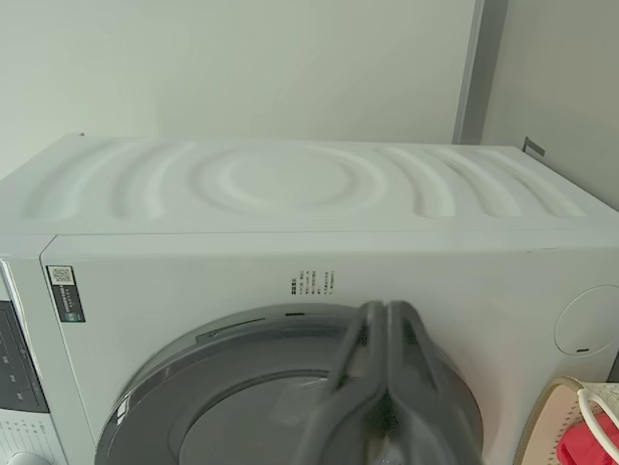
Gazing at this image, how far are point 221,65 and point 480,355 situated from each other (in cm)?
77.1

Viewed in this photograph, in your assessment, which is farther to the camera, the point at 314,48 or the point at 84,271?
the point at 314,48

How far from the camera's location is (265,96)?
3.416ft

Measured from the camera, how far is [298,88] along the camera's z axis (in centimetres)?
103.7

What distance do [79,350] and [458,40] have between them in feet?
2.941

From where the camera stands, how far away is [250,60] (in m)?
1.020

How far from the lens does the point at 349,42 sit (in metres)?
1.018

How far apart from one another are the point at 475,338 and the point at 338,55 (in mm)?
721

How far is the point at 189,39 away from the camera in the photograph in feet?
3.279

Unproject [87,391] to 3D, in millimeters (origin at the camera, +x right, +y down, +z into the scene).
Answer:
(-206, 147, 465)

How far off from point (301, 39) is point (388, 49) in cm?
16.9

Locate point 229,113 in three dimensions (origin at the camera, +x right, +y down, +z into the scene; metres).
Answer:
(-0.154, -0.225, 1.039)

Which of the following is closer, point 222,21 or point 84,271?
point 84,271

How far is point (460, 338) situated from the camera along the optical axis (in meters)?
0.460

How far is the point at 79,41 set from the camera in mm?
966

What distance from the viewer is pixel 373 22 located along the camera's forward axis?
1.008 metres

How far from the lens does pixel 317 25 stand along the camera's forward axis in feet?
3.303

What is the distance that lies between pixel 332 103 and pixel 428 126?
0.680 feet

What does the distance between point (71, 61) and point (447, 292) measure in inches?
32.98

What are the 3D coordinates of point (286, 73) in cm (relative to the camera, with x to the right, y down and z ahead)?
(-4.3, -30.1, 102.9)
